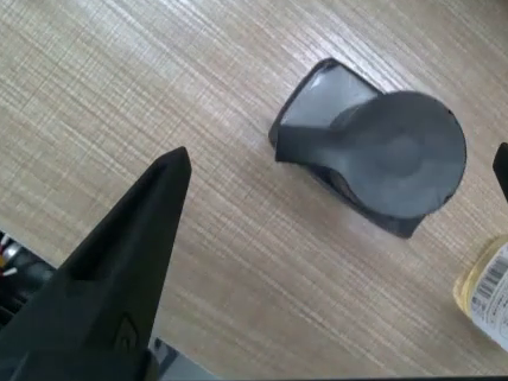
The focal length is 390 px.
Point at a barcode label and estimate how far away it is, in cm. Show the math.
Location: (502, 264)
Edge pixels: (481, 295), (504, 258)
Span in pixels = sqrt((504 - 481)**2 + (295 - 258)**2) = 44 px
Real span ~ 2.4 cm
Distance from the camera = focal length * real span / span in pixels = 390 * 2.4 / 44 = 21.3 cm
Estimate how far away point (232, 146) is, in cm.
22.0
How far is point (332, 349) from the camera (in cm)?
23.8
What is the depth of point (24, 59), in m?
0.20
